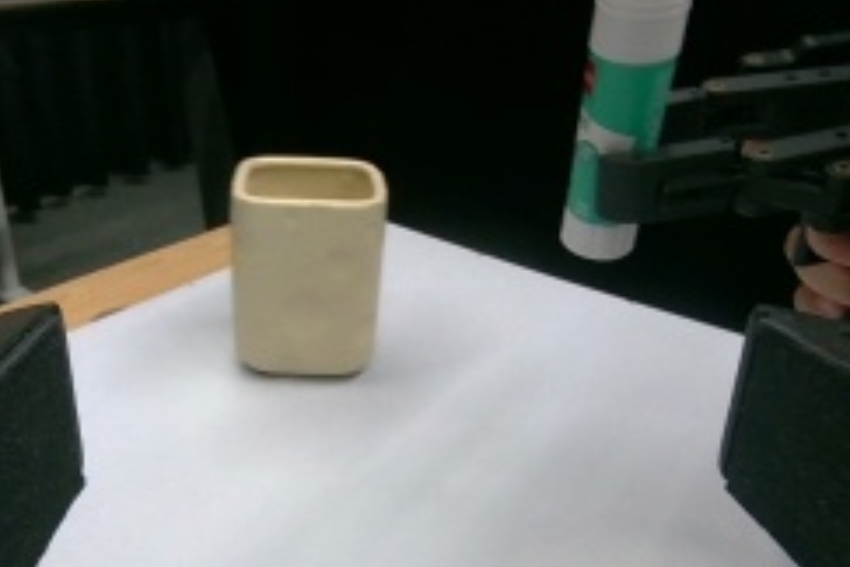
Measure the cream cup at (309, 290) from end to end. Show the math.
Physical size ≈ 12.9 cm
Endpoints: (309, 159), (309, 376)
Size in the image = 376 − 159 = 217 px
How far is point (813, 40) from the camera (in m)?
0.260
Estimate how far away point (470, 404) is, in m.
0.431
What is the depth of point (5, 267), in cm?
181.5
